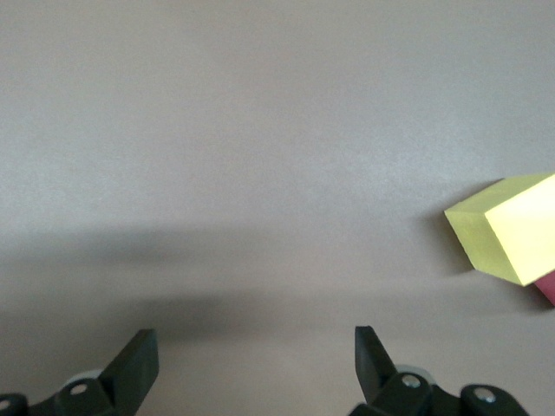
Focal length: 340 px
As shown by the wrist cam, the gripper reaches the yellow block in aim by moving up.
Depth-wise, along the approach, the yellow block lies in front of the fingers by 0.080 m.
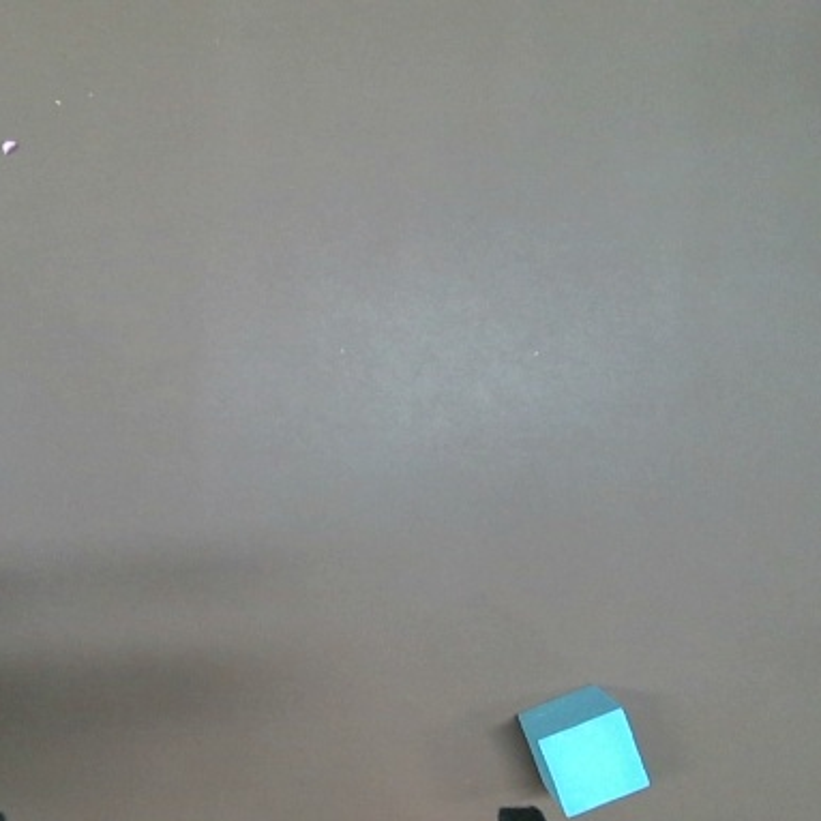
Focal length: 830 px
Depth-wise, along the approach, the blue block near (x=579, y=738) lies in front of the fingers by 0.380 m.
